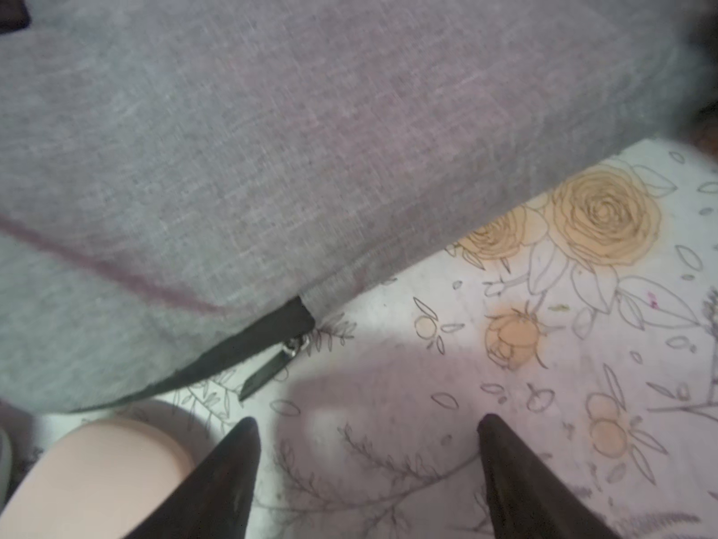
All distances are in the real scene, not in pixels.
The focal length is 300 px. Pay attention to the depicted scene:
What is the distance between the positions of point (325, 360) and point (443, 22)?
112mm

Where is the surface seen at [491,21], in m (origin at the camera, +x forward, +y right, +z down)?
(0.092, 0.041, -0.072)

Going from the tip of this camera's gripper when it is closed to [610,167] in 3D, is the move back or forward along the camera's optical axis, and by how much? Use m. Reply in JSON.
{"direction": "forward", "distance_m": 0.019}

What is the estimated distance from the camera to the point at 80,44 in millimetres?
104

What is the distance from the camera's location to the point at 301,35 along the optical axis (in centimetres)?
9.8

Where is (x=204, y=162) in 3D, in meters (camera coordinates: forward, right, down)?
(0.090, -0.045, -0.029)

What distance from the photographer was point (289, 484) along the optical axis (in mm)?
103

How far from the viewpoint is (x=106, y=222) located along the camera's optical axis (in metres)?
0.088

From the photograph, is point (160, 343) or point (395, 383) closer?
point (160, 343)

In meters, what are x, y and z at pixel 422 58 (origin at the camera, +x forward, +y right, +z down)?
(0.091, 0.020, -0.060)

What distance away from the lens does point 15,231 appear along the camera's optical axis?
0.284 feet

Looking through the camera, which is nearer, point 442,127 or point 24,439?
point 442,127

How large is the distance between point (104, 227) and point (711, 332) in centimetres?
19.3

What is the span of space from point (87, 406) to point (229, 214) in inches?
2.41

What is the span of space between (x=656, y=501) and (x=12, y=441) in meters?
0.224

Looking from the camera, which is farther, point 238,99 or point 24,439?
point 24,439

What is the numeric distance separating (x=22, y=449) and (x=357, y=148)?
0.531 feet

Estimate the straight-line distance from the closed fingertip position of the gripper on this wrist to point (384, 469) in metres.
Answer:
0.014

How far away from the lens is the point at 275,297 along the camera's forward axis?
8.2cm

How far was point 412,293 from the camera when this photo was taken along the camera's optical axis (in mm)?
114

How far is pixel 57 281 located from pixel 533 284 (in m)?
0.146

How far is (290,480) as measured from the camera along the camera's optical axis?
4.07 inches

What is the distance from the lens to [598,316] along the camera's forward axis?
0.103 m

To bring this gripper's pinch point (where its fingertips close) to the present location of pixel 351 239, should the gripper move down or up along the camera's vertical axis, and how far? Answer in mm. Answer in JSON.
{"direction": "up", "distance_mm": 58}

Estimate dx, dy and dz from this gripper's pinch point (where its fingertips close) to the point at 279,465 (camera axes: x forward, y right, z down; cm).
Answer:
(1.0, -3.1, 1.3)
